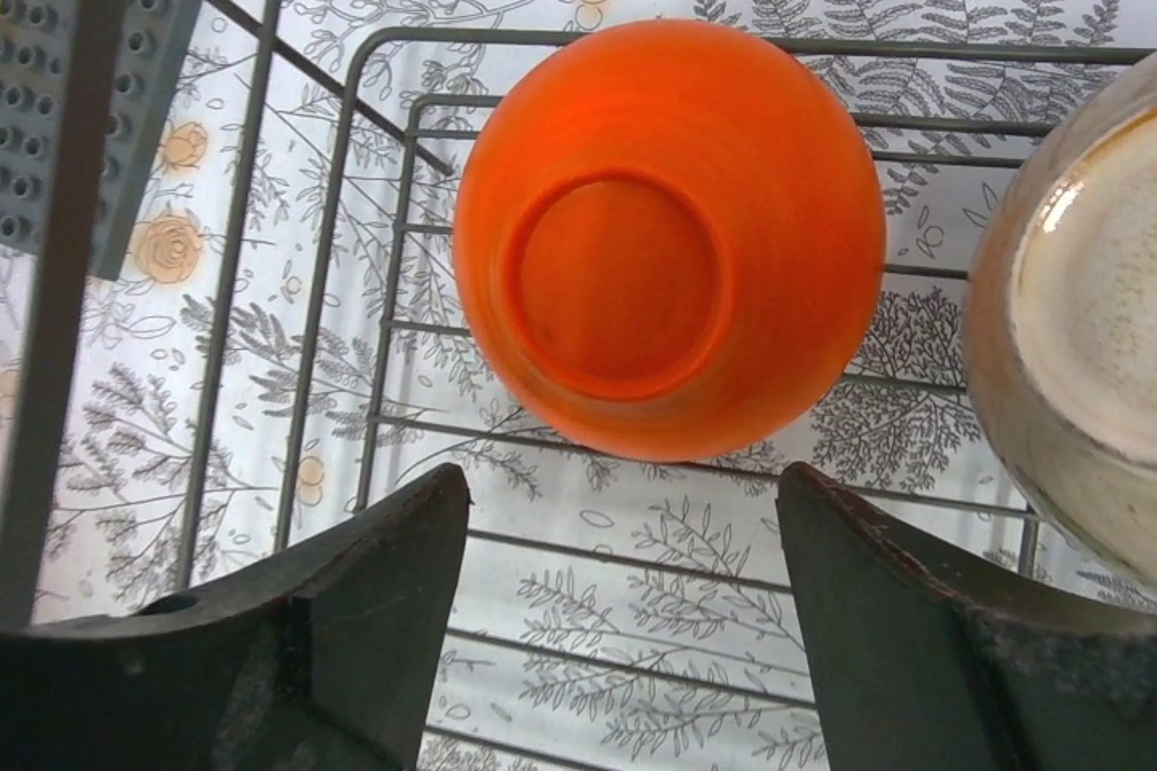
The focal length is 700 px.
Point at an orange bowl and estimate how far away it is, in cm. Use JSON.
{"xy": [667, 233], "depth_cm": 13.4}
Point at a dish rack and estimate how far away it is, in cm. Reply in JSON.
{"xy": [49, 360], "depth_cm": 13.3}
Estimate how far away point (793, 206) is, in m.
0.139
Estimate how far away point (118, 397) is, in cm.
26.4
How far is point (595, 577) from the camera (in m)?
0.224
